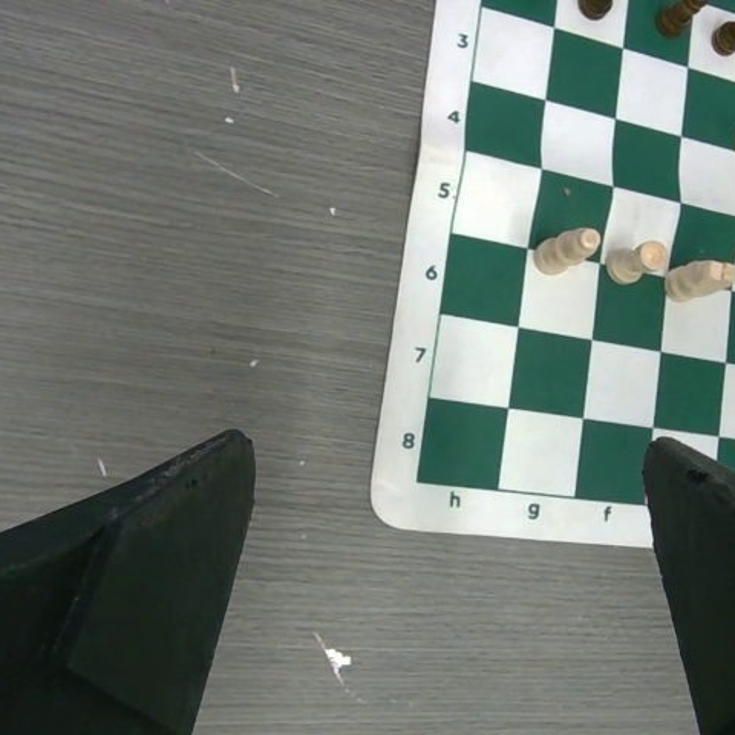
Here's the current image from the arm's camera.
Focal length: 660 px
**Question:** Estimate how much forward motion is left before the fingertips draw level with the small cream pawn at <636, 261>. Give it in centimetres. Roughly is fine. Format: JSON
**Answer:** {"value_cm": 14}

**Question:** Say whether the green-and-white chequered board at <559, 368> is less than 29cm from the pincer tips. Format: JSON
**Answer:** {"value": true}

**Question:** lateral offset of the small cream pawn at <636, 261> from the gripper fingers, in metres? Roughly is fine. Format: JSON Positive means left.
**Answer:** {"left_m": -0.08}

